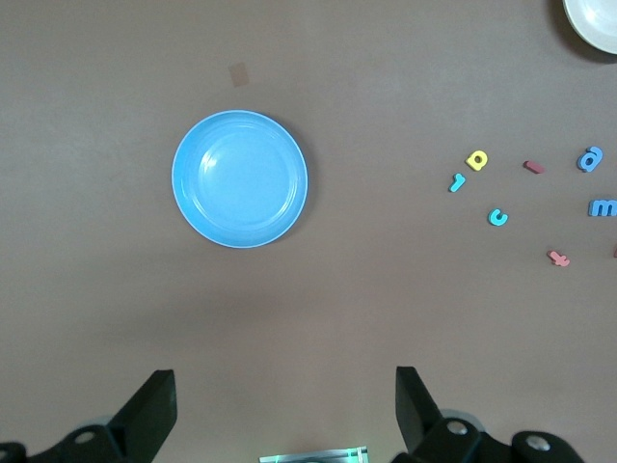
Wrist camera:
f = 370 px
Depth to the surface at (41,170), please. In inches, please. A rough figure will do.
The surface at (41,170) sits about 22 inches away.
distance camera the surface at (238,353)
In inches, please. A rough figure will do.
Somewhere near 25 inches.
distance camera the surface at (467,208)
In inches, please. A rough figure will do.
That's 22 inches.
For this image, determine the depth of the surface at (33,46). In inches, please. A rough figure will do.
It's roughly 21 inches from the lens.
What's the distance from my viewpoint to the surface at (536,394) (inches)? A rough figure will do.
It's 25 inches away.
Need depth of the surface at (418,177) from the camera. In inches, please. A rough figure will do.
The camera is 22 inches from the surface at (418,177).
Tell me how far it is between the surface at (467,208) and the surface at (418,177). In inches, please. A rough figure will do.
Just about 3 inches.
